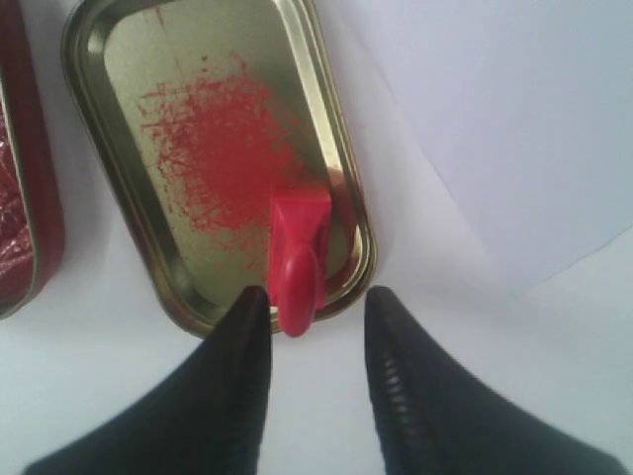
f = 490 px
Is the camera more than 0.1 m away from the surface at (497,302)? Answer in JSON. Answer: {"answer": true}
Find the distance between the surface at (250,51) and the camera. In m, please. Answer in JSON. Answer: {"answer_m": 0.174}
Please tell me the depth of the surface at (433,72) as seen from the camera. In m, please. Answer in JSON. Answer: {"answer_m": 0.179}
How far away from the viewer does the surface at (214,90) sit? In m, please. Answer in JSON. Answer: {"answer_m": 0.177}
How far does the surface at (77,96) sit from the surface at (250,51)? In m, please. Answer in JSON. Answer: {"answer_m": 0.063}
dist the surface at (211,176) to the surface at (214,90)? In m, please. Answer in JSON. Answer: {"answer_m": 0.032}
